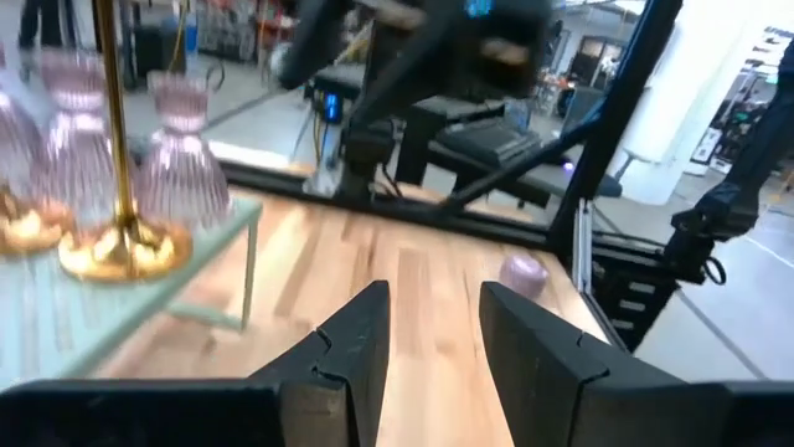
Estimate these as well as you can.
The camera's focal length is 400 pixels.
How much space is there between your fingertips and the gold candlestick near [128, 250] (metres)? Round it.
0.20
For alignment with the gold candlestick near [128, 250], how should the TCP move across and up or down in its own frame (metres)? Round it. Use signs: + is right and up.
-0.17, -0.03
